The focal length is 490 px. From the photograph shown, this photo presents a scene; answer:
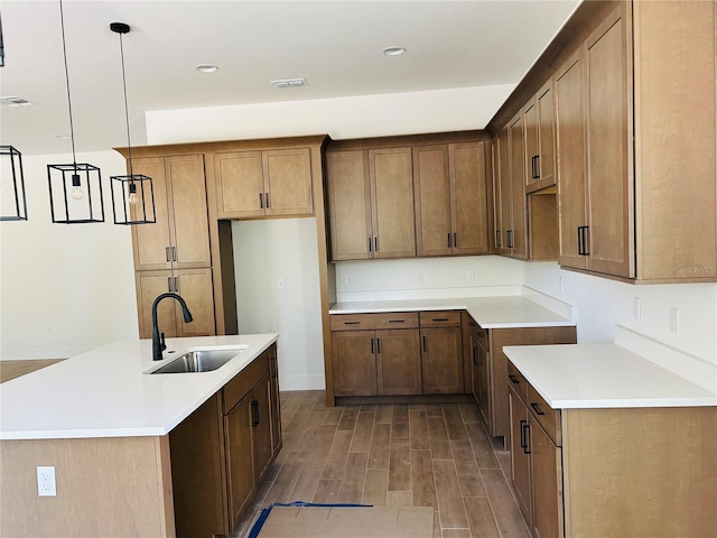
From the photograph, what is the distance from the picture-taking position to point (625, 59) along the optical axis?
5.92ft

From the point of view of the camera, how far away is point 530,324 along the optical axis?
3379 mm

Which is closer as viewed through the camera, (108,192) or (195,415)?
(195,415)

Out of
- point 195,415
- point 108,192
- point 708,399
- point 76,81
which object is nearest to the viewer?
point 708,399

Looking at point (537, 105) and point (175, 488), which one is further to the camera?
point (537, 105)

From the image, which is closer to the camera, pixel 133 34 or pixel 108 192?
pixel 133 34

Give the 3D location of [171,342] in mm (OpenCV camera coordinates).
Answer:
(-1235, 486, 3232)

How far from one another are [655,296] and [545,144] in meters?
1.04

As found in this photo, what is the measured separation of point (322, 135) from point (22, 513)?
132 inches

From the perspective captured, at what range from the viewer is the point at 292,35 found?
3.09 meters

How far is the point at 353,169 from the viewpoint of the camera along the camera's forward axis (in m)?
4.53

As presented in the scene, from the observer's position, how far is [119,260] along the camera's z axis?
6566mm

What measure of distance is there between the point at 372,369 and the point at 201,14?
3.06 meters

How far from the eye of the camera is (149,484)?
1809 mm

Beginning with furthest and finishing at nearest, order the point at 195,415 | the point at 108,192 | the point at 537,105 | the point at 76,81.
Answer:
the point at 108,192 → the point at 76,81 → the point at 537,105 → the point at 195,415

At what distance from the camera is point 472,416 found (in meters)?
4.17

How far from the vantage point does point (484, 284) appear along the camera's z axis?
4.84 m

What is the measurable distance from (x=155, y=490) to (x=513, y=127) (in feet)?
10.3

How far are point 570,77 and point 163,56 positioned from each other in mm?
2625

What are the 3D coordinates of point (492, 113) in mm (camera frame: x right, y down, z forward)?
(1236, -1432, 4508)

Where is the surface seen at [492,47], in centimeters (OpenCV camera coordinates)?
(96, -159, 351)

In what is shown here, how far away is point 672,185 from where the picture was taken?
1.79m

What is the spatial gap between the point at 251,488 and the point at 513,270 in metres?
3.18
